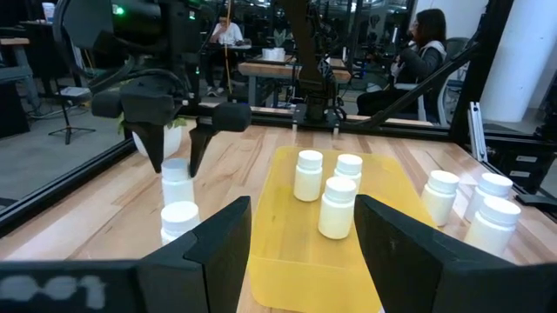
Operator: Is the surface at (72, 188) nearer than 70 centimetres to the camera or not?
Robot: Yes
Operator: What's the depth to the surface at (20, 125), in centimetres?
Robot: 275.4 centimetres
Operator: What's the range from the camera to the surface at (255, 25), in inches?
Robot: 147.0 inches
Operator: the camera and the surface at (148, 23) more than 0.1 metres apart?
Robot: Yes
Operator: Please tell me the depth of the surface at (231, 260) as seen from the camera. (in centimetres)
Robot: 7.7 centimetres
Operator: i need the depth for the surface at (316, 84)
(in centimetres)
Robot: 67.9 centimetres
